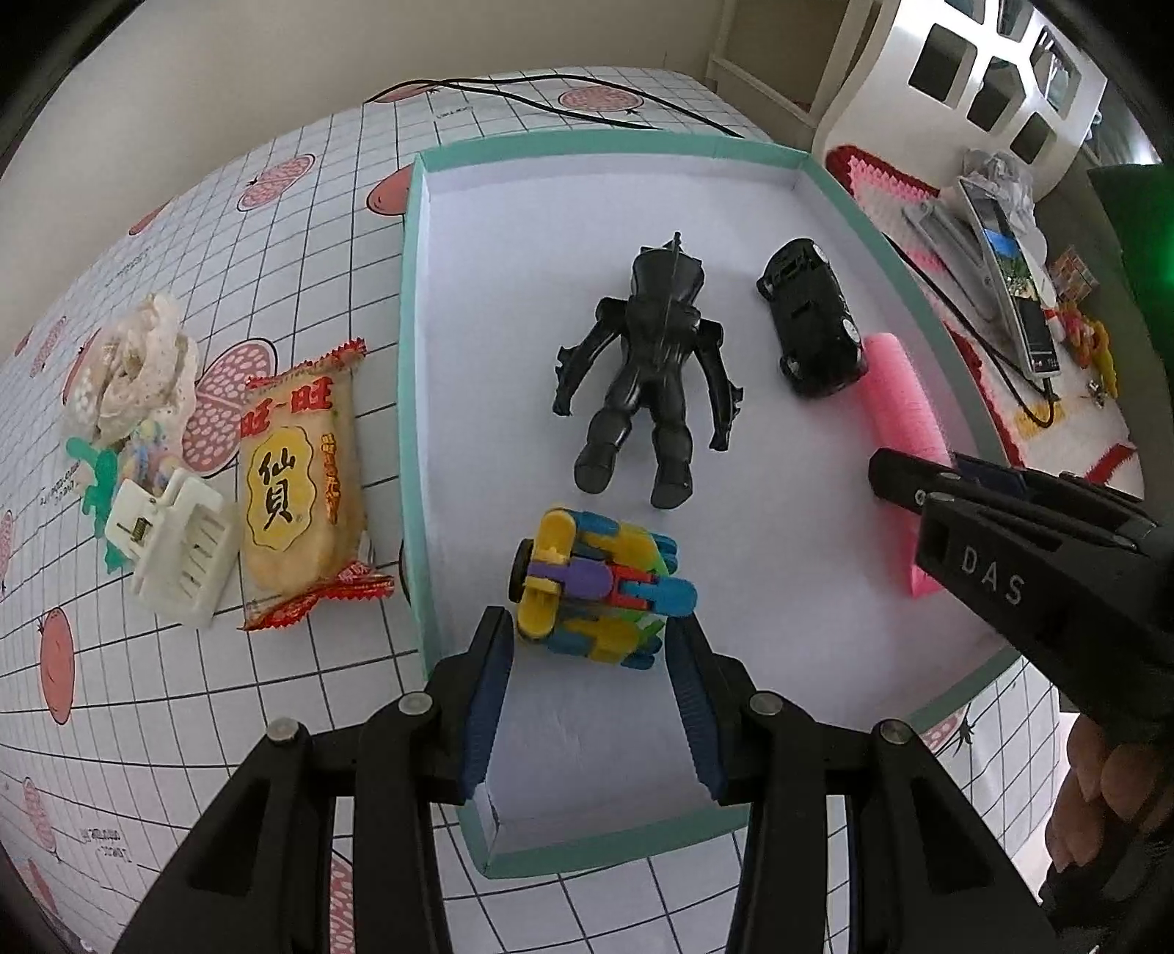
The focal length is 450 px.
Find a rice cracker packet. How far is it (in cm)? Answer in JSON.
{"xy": [303, 544], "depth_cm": 11.1}
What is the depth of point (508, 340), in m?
0.161
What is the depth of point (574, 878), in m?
0.108
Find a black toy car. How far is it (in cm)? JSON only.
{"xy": [817, 332], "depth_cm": 14.5}
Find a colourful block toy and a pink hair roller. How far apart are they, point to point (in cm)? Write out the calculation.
Colourful block toy: pixel (593, 584), depth ≈ 10.0 cm
Pink hair roller: pixel (907, 425), depth ≈ 13.8 cm
Offset across the image ≈ 13.0 cm
Depth offset = 13.8 - 10.0 = 3.8 cm
Distance = √(offset across the image² + depth offset²) = √(13.0² + 3.8²) = 13.5 cm
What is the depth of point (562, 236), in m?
0.181
